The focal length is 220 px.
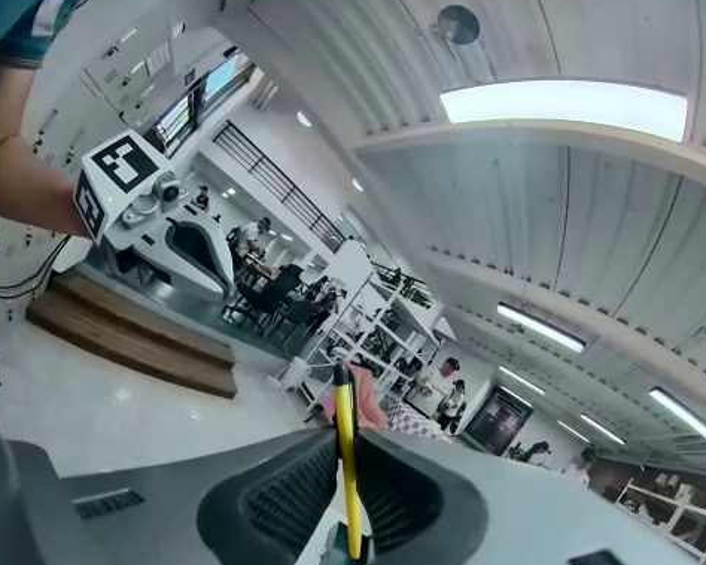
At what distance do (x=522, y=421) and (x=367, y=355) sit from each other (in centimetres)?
736.0

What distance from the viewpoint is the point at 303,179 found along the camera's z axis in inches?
443.12

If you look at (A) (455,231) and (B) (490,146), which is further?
(A) (455,231)

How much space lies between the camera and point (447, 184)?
325.4cm

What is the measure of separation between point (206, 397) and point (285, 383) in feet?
5.978

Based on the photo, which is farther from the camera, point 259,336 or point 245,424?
point 259,336

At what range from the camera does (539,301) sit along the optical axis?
324.9cm

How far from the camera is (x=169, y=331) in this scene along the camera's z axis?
2414mm

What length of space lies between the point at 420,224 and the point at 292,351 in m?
3.953

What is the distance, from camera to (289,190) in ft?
36.392

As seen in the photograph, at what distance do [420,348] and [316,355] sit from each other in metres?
3.312

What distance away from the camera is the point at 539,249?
9.386 ft

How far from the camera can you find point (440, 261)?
4924mm

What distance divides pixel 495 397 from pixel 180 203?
32.779 ft

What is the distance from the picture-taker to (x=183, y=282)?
254mm

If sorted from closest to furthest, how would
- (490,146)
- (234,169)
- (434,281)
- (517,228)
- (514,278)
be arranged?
(490,146) → (517,228) → (514,278) → (434,281) → (234,169)

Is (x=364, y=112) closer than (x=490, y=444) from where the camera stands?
Yes

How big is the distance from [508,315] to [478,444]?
6349 mm

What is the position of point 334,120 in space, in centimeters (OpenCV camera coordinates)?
(-25.9, -244.5, 310.0)

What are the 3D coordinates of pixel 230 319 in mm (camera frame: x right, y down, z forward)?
(-2332, 660, 3924)

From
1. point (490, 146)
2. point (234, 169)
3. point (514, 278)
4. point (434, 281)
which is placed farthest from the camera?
point (234, 169)

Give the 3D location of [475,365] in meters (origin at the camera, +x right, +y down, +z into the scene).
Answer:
(4.369, 2.827, 7.091)

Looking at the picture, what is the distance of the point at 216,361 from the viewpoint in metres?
2.777
